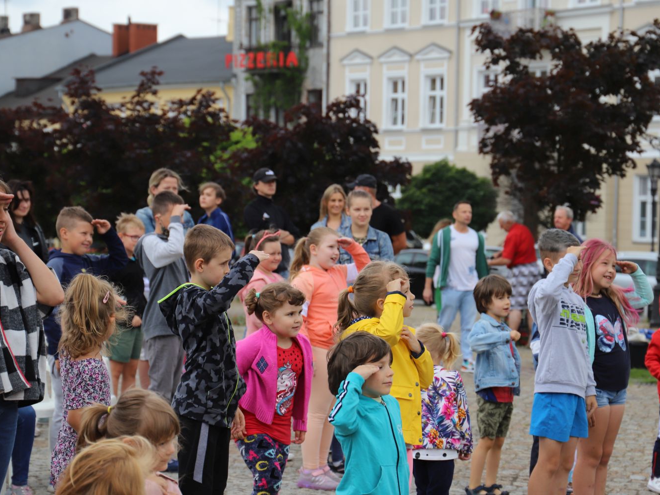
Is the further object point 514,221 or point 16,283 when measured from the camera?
point 514,221

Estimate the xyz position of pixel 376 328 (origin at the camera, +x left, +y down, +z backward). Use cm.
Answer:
(-25, 44, -518)

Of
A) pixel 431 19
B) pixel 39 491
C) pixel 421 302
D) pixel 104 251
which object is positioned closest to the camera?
pixel 39 491

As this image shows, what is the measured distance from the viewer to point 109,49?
64.5 meters

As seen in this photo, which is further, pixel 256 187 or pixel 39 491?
pixel 256 187

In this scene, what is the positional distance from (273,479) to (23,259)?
2023mm

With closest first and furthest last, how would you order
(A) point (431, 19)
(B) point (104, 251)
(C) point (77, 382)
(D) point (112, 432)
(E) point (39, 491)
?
(D) point (112, 432), (C) point (77, 382), (E) point (39, 491), (B) point (104, 251), (A) point (431, 19)

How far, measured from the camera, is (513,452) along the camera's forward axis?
792 cm

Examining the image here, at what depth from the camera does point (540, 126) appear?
1885cm

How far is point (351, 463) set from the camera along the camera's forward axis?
449 centimetres

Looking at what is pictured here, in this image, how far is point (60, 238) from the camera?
273 inches

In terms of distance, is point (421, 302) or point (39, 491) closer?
point (39, 491)

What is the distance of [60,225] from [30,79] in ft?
180

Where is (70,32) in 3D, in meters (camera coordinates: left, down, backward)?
(17.08, -14.13, -62.71)

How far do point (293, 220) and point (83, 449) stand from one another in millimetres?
13053

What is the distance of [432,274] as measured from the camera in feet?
40.6

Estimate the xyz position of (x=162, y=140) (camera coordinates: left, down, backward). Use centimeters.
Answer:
(372, -237, -2120)

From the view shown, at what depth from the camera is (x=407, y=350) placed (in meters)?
5.48

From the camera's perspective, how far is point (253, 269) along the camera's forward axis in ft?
16.2

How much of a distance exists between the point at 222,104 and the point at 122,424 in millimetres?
43570

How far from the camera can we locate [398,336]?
5180 mm

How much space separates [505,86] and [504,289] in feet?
43.8

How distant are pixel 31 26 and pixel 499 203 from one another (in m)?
41.5
